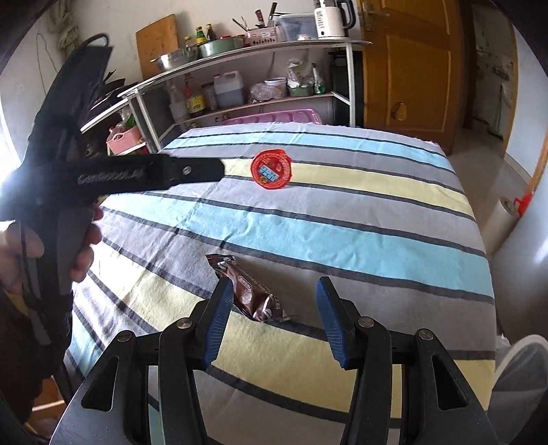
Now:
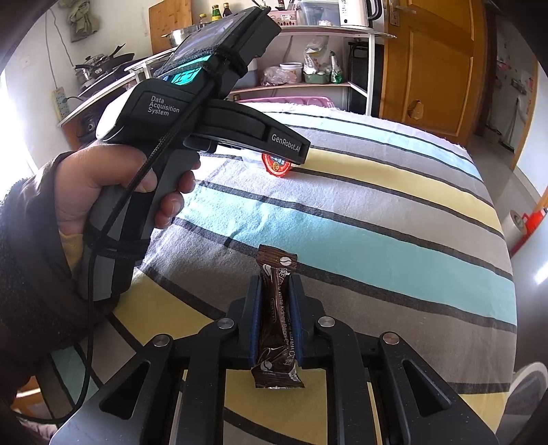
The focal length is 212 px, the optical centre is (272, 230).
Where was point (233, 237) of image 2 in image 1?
[226, 240]
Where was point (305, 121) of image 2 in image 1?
[285, 137]
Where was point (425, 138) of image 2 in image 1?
[396, 139]
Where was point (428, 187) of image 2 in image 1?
[393, 184]
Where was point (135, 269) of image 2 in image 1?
[148, 272]
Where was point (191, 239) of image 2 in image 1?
[193, 244]
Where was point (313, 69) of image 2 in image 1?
[297, 83]
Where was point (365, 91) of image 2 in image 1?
[347, 99]
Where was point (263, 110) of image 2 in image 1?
[247, 131]
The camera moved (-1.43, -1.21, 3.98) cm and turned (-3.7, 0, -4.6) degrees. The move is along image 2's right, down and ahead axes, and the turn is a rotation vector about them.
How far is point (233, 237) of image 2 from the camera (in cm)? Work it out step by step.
In image 1: (226, 240)
Lens distortion: small
With the camera's turn undone = (226, 240) rotated by (3.7, 0, 4.6) degrees = (226, 223)
Parallax in y = 223 - 237 = -14 px
Pixels from centre = 223 - 230 = -7 px
Depth = (focal length · move down - pixels from centre · move ahead) / parallax = (212 · (-1.21) - (-7) · 3.98) / (-14) = (-256.52 - (-27.86)) / (-14) = -228.66 / (-14) = 16.3 cm
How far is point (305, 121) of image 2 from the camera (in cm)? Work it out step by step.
In image 1: (285, 137)
Lens distortion: too large to triangulate
Depth by eye ≈ 28.2 cm
